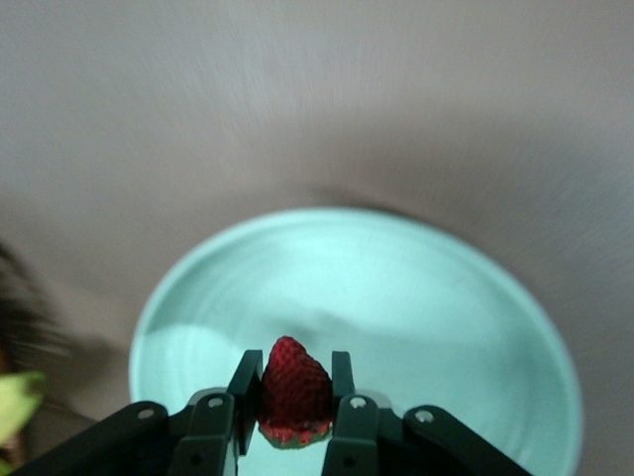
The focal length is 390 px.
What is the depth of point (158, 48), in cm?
16.3
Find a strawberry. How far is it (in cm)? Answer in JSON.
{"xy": [294, 394], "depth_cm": 13.9}
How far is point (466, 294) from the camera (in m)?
0.160
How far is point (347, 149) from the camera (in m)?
0.161
